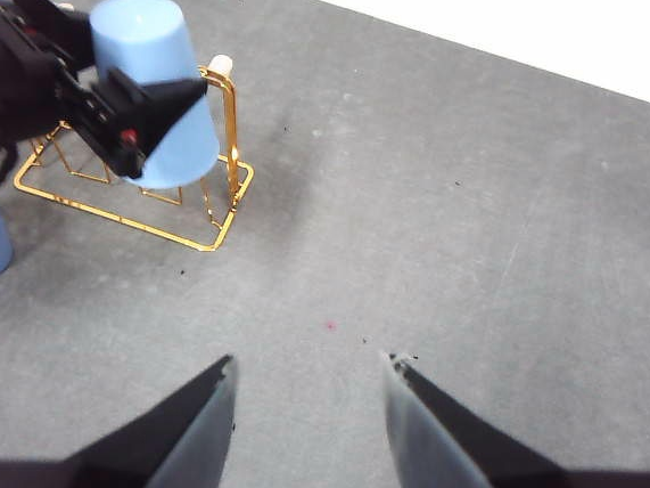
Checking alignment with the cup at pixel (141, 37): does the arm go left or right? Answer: left
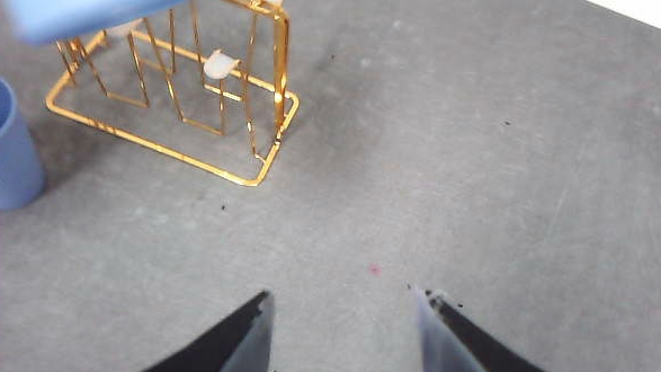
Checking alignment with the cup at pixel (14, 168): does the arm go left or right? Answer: left
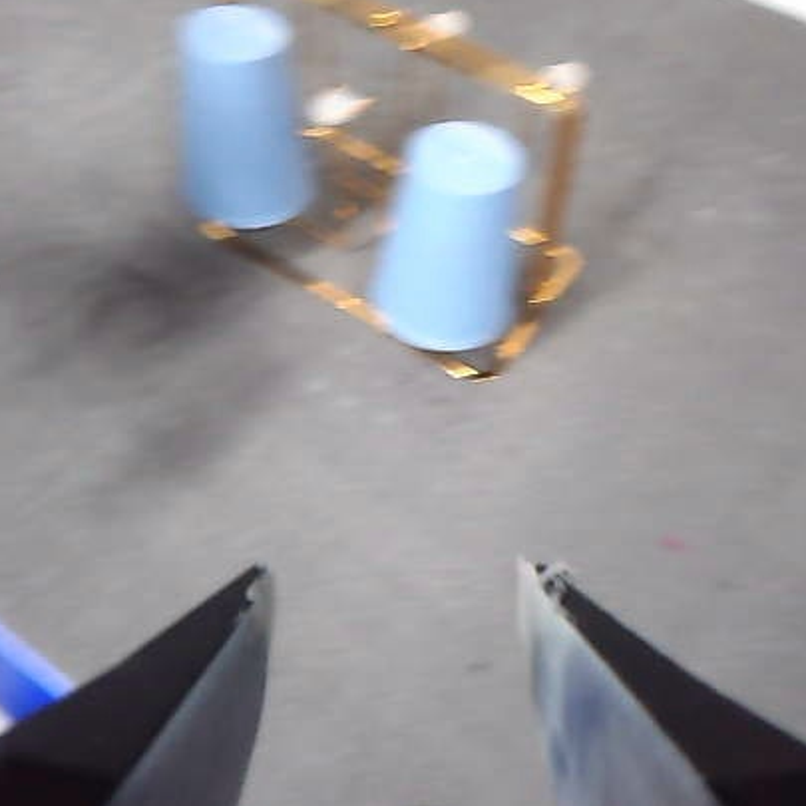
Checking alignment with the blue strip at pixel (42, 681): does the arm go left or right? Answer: left
